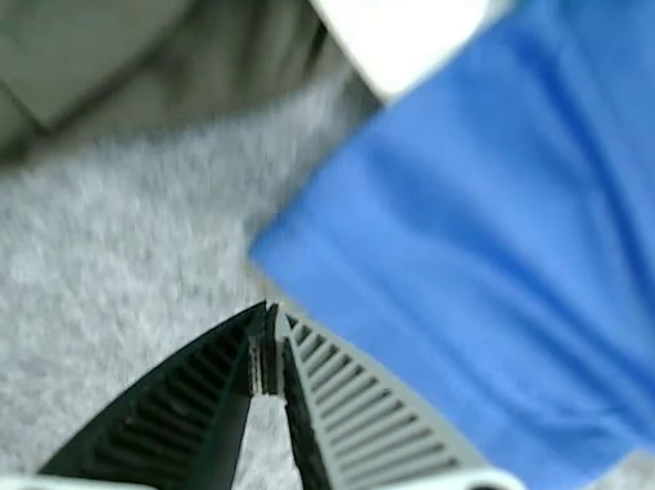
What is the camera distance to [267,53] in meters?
0.136

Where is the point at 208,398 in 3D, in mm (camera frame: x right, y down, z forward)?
(-20, 26, 100)

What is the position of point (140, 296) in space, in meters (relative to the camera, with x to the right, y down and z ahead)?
(-0.045, 0.013, 0.140)

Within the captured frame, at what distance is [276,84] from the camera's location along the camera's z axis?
0.138m

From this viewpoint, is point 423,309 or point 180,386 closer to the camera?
point 180,386

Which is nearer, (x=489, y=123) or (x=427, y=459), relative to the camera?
(x=427, y=459)

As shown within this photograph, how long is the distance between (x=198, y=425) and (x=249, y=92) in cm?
7.9

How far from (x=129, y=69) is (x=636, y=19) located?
122 millimetres

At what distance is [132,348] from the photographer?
0.465ft

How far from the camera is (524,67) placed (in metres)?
0.148

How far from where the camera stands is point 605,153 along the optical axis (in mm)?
151

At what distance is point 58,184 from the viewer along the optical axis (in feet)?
0.439

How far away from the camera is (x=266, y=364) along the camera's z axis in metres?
0.118

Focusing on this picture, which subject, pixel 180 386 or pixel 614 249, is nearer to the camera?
pixel 180 386

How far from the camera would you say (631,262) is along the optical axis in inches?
6.18

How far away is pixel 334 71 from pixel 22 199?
8.0 centimetres

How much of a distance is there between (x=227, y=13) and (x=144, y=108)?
0.097 feet
